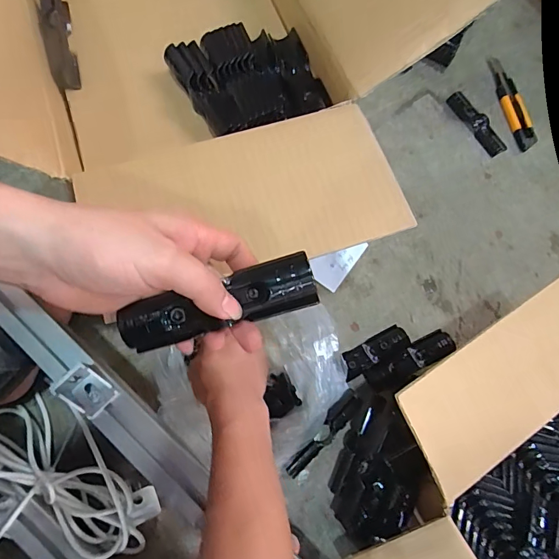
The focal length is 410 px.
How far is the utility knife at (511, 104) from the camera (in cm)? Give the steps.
Edge pixels: (492, 57), (530, 148)
Actual span across the view ~ 16.9 cm
Apparent span = sqrt((530 - 492)**2 + (148 - 57)**2) = 99 px
Depth = focal length * actual span / apparent span = 410 * 16.9 / 99 = 70.0 cm
